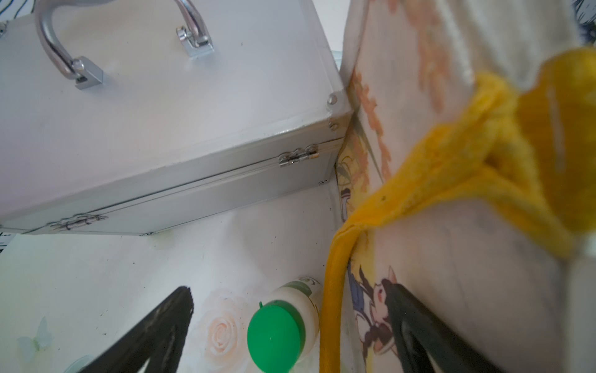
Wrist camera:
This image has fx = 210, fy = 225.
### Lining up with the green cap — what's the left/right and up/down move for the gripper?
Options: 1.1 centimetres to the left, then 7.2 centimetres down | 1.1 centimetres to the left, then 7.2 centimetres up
1.1 centimetres to the left, then 7.2 centimetres down

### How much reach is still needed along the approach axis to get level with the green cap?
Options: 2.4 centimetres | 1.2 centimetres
2.4 centimetres

